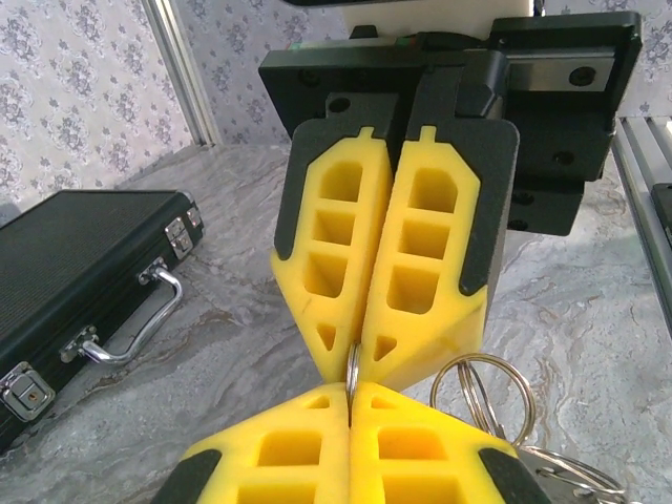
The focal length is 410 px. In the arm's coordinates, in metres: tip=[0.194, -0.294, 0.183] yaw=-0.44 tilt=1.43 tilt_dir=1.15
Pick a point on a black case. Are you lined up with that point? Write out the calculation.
Black case: pixel (76, 254)
Going straight down, the gripper lands at: (346, 407)
Error right in the image ≈ -0.267 m
Error up in the image ≈ 0.253 m
Image right, in the arm's axes = (cos(yaw), sin(yaw)) = (cos(-0.44), sin(-0.44)) = (0.905, -0.426)
Image up, in the arm's axes = (-sin(yaw), cos(yaw)) = (0.426, 0.905)
Move = error right × image right + error up × image up = -0.267 × (0.905, -0.426) + 0.253 × (0.426, 0.905) = (-0.134, 0.343) m
Goal = tip + move = (0.194, -0.294) + (-0.134, 0.343) = (0.060, 0.049) m
Length of the move = √((-0.134)² + 0.343²) = 0.368 m
Lined up (within 0.02 m)? 0.368 ≥ 0.02, so no
